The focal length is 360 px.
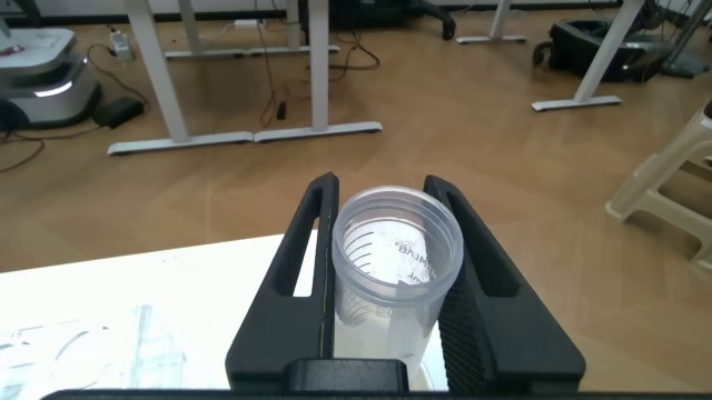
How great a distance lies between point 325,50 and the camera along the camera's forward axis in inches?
54.73

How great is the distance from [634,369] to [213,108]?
1924 millimetres

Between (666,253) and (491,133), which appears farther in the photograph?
(491,133)

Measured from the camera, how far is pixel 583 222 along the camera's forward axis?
1.359m

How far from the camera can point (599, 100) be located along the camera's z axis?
2.014 metres

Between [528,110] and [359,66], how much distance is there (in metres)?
1.014

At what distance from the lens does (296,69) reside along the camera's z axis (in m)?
2.148

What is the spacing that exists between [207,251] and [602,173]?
1.775m

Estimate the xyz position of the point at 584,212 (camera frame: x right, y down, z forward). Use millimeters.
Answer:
(904, 34, 1399)

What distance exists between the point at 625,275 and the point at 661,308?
130 mm

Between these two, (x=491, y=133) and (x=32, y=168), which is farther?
(x=491, y=133)

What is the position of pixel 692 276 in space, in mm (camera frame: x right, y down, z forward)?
(1143, 243, 1204)

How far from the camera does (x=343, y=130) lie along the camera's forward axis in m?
1.673

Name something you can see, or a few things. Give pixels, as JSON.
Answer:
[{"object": "clear test tube", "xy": [396, 261]}]

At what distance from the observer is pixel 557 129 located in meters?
1.826

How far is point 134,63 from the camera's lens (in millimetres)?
2100

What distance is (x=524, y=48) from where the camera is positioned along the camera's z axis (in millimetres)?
2568

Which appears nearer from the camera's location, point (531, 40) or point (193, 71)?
point (193, 71)
